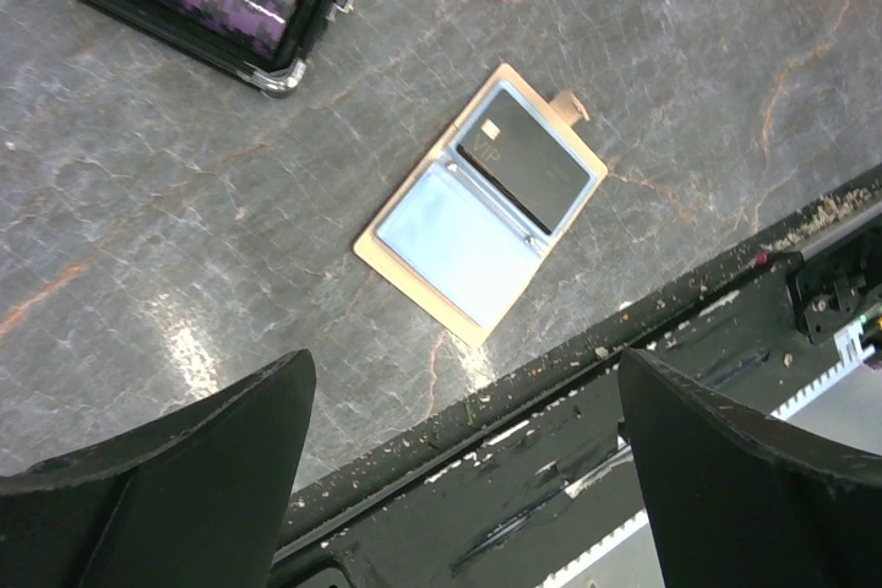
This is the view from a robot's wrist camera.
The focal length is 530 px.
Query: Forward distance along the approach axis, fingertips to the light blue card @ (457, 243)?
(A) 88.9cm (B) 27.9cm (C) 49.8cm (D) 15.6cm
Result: D
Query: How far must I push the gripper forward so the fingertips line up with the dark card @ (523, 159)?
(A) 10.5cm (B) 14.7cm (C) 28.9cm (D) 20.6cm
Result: D
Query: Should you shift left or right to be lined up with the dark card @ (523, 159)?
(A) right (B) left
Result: A
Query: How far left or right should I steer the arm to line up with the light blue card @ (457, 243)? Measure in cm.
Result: Left: 0.7cm
